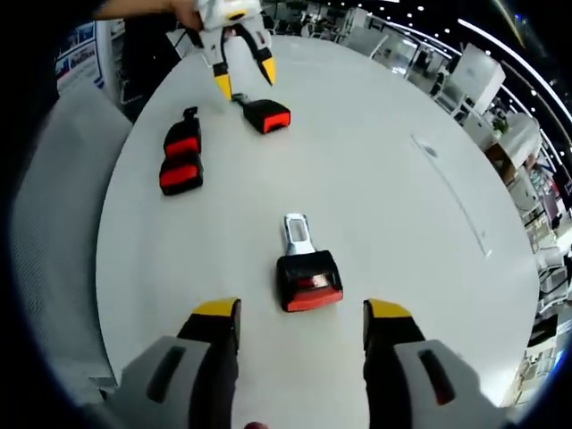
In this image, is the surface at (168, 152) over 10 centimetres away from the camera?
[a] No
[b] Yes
b
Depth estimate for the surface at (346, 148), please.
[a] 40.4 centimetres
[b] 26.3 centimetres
b
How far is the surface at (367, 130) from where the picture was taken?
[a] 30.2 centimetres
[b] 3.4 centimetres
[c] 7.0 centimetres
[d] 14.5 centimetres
a
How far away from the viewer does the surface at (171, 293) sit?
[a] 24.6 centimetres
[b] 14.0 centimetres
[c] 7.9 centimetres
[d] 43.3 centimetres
b
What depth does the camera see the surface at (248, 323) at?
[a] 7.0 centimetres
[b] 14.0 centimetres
b
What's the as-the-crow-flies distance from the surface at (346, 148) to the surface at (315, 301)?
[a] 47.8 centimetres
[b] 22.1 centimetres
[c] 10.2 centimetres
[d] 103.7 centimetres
b
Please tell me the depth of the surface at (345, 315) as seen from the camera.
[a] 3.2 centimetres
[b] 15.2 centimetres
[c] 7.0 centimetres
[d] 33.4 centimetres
b
